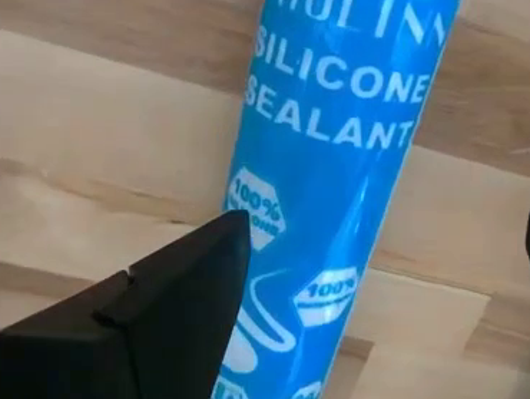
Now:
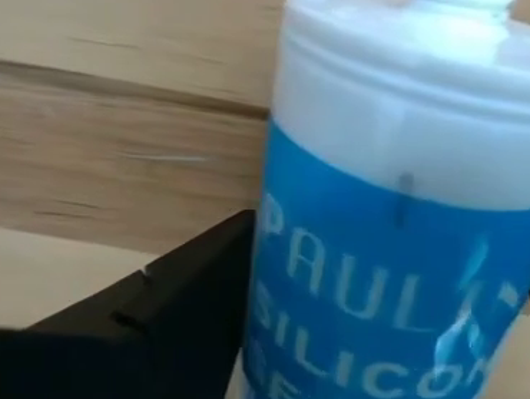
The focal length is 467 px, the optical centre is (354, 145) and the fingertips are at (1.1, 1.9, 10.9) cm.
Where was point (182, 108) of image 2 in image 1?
out of view
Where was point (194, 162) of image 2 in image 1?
[227, 2]
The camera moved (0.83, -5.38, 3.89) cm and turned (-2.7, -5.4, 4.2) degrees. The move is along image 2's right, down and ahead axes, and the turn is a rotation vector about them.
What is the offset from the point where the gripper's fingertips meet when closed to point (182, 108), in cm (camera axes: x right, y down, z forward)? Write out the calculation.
Match in image 1: out of view, so can't triangulate
Depth by eye ≈ 10.4 cm
Right of the camera = (x - centre x) * depth / focal length = (182 - 354) * 10.4 / 467 = -3.8 cm
Down from the camera = (y - centre y) * depth / focal length = (108 - 145) * 10.4 / 467 = -0.8 cm
Offset = (right, down, depth) - fingertips = (-3.8, -0.8, 10.4) - (1.1, 1.9, 10.9) = (-4.9, -2.7, -0.5) cm
Between the fingers? no
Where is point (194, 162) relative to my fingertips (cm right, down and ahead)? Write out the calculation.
Match in image 1: (227, 2)
Lens distortion: small
With the camera's turn undone = (227, 2) rotated by (2.7, 5.4, -4.2) degrees = (261, -11)
Disparity in y = -11 - 162 = -173 px
Pixels from centre = -11 - 145 = -156 px
Depth = (focal length * move down - pixels from centre * move ahead) / disparity = (467 * (-5.38) - (-156) * 3.89) / (-173) = (-2512.46 - (-606.84)) / (-173) = -1905.62 / (-173) = 11.0 cm
Right of the camera = (x - centre x) * depth / focal length = (194 - 354) * 11.0 / 467 = -3.8 cm
Down from the camera = (y - centre y) * depth / focal length = (162 - 145) * 11.0 / 467 = 0.4 cm
Offset = (right, down, depth) - fingertips = (-3.8, 0.4, 11.0) - (1.1, 1.9, 10.9) = (-4.9, -1.5, 0.1) cm
Between the fingers? maybe
